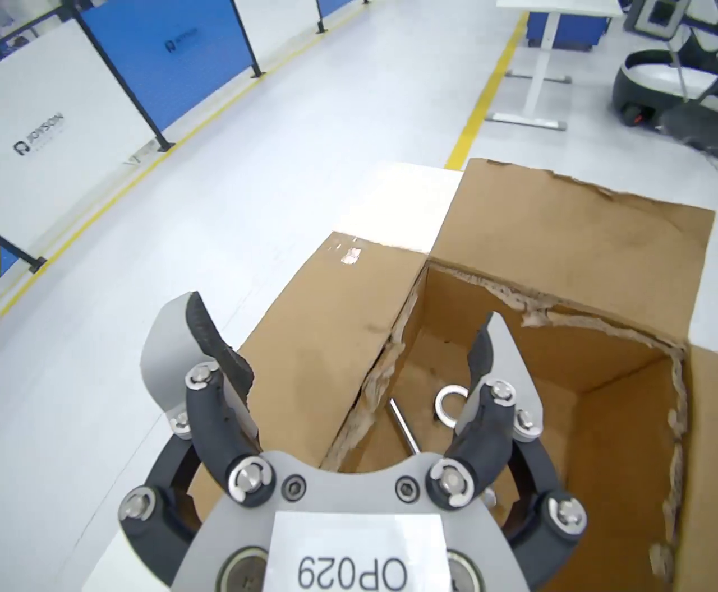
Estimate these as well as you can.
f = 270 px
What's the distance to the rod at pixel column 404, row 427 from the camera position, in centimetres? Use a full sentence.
The depth of the rod at pixel column 404, row 427 is 33.5 cm.
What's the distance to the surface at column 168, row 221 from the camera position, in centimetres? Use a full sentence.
The depth of the surface at column 168, row 221 is 179.2 cm.
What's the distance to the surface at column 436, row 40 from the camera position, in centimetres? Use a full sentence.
The depth of the surface at column 436, row 40 is 254.4 cm.
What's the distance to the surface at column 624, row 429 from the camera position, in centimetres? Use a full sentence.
The depth of the surface at column 624, row 429 is 22.1 cm.
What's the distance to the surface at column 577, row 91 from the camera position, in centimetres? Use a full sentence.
The depth of the surface at column 577, row 91 is 175.7 cm.
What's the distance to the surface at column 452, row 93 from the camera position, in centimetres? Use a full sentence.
The depth of the surface at column 452, row 93 is 197.8 cm.
